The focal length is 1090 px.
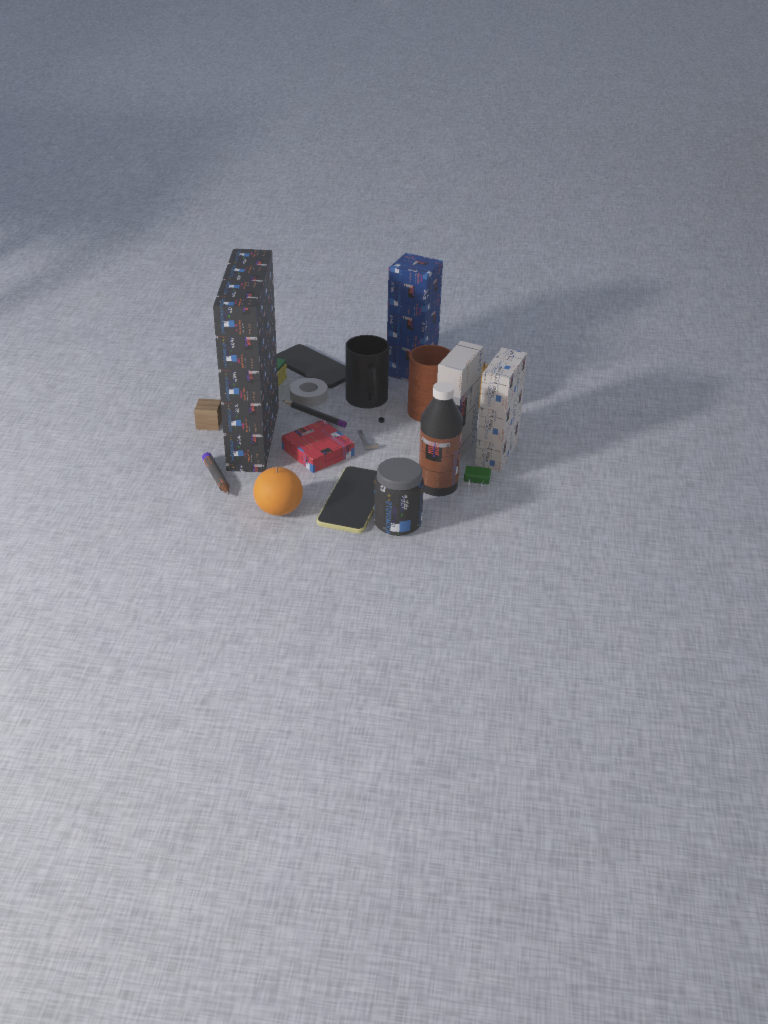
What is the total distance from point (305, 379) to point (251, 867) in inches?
37.68

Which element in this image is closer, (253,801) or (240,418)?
(253,801)

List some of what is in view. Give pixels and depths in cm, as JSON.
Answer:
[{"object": "box", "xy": [317, 445], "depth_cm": 170.0}]

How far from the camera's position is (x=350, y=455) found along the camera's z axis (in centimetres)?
171.9

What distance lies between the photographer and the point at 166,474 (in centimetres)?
167.5

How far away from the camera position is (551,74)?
345.7cm

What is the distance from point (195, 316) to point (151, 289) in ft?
0.502

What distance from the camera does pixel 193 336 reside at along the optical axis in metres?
2.029

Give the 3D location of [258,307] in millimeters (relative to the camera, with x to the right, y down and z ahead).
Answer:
(-177, -288, 1539)

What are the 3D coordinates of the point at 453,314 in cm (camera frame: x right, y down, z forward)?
(13.5, -38.3, 212.1)

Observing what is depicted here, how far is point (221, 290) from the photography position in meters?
1.555

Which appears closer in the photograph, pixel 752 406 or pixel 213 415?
pixel 213 415

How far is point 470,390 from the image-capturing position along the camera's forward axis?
1665 millimetres

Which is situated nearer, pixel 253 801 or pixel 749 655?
pixel 253 801

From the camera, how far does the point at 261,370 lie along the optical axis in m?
1.596

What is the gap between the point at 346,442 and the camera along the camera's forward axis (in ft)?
5.605

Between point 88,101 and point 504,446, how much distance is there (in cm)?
209.0

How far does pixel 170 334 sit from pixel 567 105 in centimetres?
172.7
